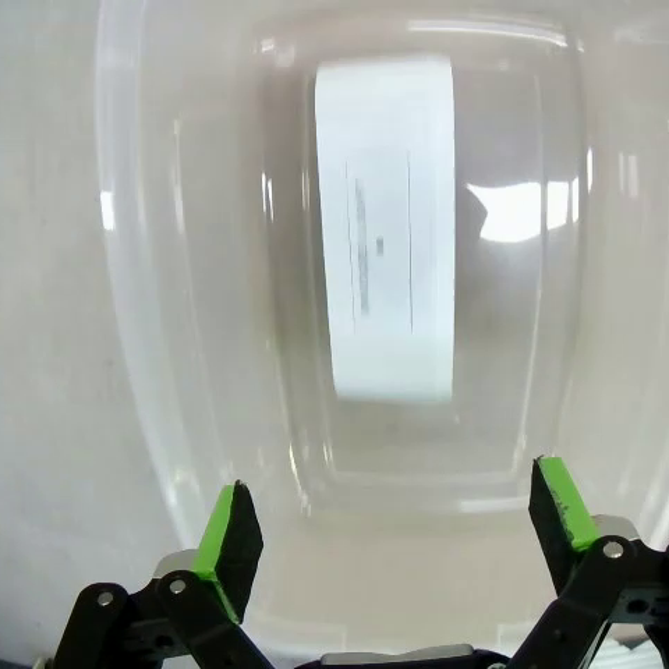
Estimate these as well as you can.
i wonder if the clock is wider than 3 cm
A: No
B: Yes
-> B
